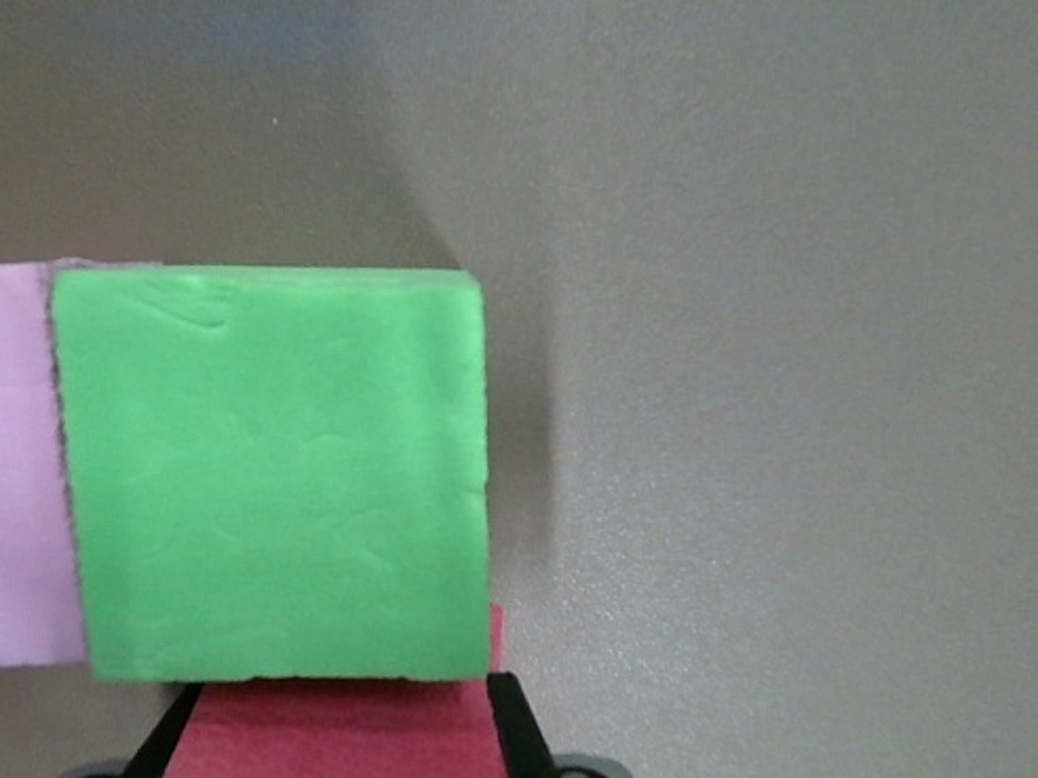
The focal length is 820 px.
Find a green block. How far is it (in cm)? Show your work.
Location: (279, 426)
Edge pixels: (69, 475), (485, 471)
Size in the image = √((485 - 69)² + (475 - 471)²) = 416 px
Actual size ≈ 5.9 cm
Depth = focal length × actual size / size in the image = 820 × 5.9 / 416 = 11.6 cm
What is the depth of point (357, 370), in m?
0.113
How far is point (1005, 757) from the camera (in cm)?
18.8
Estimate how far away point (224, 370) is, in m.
0.114
